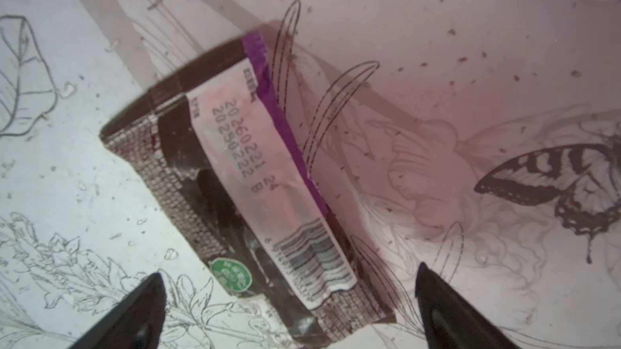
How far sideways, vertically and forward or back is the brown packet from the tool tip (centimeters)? right by 0.7, down by 0.9, forward by 0.0
